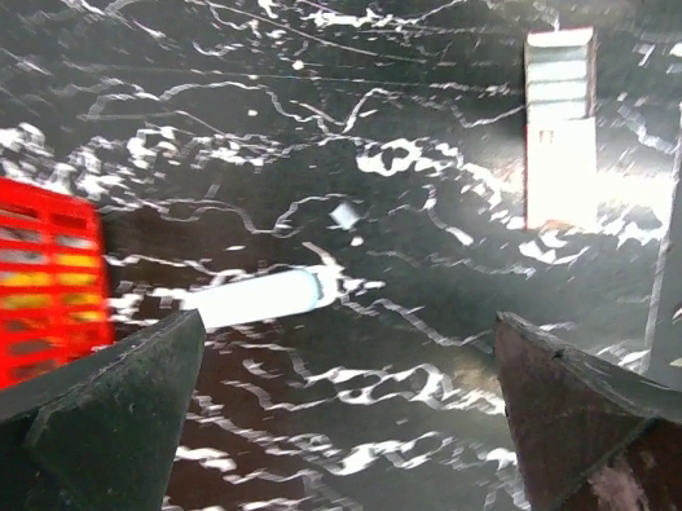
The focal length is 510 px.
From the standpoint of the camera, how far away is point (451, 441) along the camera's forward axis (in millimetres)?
346

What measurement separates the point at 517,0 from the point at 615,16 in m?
0.062

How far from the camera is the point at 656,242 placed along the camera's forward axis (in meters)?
0.310

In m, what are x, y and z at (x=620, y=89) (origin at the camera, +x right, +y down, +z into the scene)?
(0.177, -0.105, 0.314)

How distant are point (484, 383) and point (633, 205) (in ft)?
0.492

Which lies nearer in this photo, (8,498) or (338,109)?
(8,498)

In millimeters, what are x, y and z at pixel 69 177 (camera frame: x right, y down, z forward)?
(-229, -65, 427)

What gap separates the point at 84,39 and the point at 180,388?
397 millimetres

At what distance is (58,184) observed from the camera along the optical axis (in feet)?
1.411

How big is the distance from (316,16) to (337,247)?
0.169m

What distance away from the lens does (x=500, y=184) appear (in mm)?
335

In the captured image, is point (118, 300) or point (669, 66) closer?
point (669, 66)

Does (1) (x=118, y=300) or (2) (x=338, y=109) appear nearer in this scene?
(2) (x=338, y=109)

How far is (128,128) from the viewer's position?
1.348 ft

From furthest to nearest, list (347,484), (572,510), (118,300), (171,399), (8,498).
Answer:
(118,300) → (347,484) → (171,399) → (572,510) → (8,498)

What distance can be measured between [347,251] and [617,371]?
0.271 metres

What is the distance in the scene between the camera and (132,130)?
1.344ft

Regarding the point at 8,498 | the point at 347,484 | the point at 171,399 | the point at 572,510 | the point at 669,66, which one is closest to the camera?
the point at 8,498

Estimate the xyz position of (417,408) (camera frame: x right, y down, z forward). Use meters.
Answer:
(0.054, 0.107, 0.352)

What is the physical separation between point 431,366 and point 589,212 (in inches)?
5.67

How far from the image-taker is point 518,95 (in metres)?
0.331

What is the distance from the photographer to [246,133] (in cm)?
38.3

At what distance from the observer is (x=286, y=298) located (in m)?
0.321
